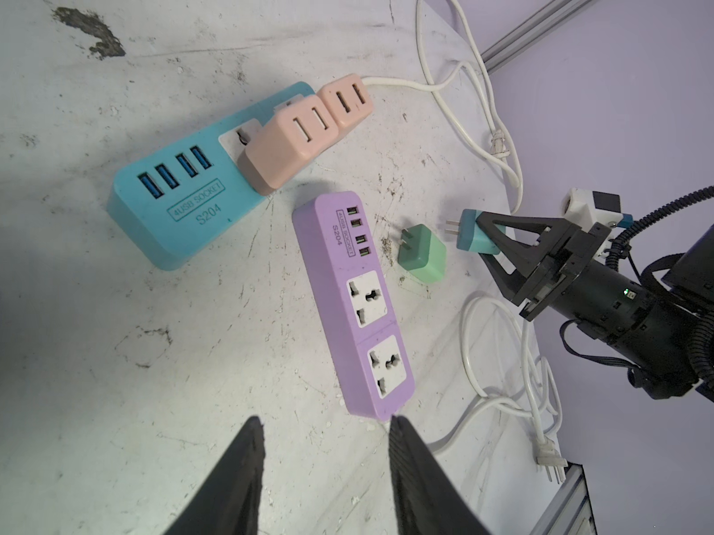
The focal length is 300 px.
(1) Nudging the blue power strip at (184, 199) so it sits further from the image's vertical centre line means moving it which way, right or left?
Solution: Left
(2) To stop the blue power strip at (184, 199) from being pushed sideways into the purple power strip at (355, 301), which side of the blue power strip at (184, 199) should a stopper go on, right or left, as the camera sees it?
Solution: Right
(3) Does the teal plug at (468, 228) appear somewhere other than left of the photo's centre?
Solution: Yes
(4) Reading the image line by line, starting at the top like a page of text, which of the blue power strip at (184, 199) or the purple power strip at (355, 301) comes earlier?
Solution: The blue power strip
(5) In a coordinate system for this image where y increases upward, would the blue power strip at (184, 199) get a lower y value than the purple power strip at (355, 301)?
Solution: No
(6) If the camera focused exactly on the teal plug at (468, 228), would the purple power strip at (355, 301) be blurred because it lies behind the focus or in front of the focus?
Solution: In front of the focus
